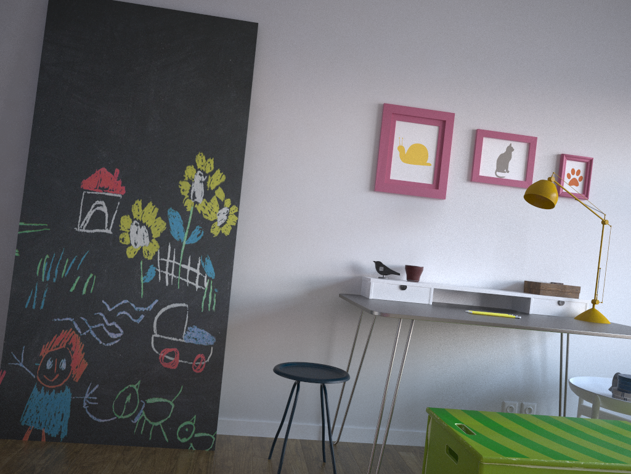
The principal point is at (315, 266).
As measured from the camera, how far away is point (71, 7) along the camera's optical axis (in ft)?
8.24

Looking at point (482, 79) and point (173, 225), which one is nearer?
point (173, 225)

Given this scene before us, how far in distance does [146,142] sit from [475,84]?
1667mm

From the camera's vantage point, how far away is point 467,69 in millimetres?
2798

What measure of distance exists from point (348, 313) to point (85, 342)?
1.24m

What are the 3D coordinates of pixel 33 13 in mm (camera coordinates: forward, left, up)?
(2528, 1306, 1174)

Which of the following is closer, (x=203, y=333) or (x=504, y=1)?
(x=203, y=333)

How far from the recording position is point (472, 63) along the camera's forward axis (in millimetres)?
2802

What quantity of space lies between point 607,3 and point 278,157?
193 cm

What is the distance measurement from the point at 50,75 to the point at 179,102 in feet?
1.91

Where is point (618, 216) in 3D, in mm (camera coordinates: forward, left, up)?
(2936, -1633, 273)

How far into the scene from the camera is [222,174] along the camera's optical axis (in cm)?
256

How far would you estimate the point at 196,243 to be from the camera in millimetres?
2525

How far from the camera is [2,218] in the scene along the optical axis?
2544 millimetres

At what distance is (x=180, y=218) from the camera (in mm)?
2522

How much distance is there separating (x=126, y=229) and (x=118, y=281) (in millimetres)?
238

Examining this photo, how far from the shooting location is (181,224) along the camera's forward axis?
252 cm

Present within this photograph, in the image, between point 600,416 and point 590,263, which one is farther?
point 590,263

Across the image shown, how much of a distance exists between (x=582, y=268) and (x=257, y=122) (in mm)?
1873

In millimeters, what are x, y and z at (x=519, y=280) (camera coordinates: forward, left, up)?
(2878, -1077, -71)

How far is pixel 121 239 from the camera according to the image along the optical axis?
8.14ft
